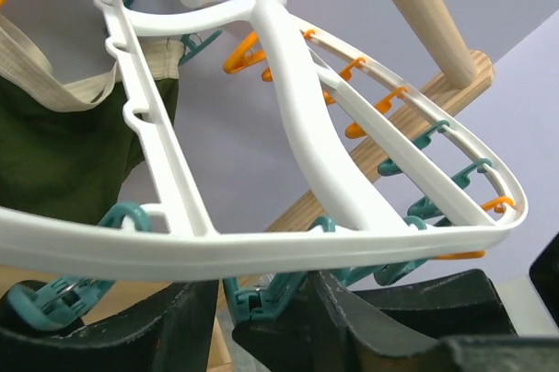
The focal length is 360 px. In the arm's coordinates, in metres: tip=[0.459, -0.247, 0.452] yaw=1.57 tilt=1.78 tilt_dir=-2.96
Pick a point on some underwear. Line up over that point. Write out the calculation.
Underwear: at (62, 151)
Where the gripper would land: (262, 266)
Error right in the image ≈ -0.132 m
Error up in the image ≈ 0.229 m
Image right, in the arm's axes = (cos(yaw), sin(yaw)) = (cos(1.57), sin(1.57)) = (0.001, 1.000)
Image up, in the arm's axes = (-sin(yaw), cos(yaw)) = (-1.000, 0.001)
Move = error right × image right + error up × image up = -0.132 × (0.001, 1.000) + 0.229 × (-1.000, 0.001) = (-0.229, -0.132) m
New position = tip + move = (0.459, -0.247) + (-0.229, -0.132) = (0.230, -0.379) m
Length of the move = √((-0.229)² + (-0.132)²) = 0.264 m
Lined up before moving (within 0.02 m)? 0.264 ≥ 0.02, so no
